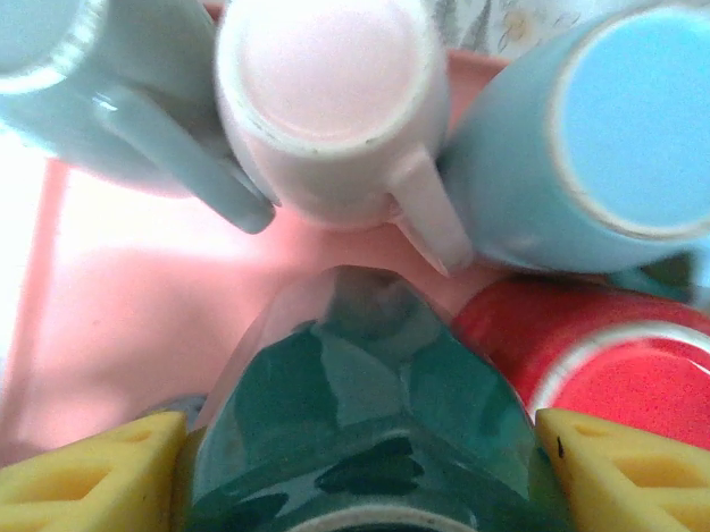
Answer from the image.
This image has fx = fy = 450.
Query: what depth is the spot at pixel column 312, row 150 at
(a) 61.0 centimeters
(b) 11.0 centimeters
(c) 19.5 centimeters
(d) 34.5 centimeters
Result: b
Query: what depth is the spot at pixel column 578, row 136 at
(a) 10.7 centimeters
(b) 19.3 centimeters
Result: a
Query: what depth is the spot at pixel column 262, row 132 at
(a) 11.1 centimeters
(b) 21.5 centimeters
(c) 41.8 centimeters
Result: a
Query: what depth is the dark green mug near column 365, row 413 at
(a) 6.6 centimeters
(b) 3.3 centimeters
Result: a
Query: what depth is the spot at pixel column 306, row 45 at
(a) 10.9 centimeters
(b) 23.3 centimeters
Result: a
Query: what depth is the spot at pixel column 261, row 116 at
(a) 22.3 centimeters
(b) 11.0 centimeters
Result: b
